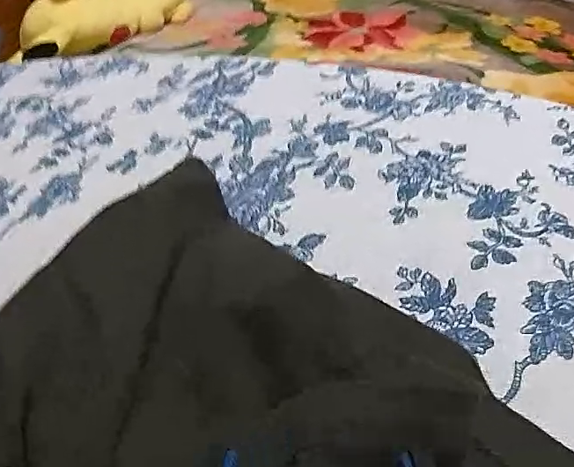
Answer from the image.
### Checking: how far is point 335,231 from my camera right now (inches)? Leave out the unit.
8.3

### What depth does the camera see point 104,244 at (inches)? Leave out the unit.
7.6

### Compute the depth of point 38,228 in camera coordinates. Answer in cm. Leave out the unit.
24.0

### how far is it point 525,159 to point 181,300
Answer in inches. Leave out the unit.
6.4

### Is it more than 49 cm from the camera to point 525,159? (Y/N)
N

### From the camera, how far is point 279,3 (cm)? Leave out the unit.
116.2

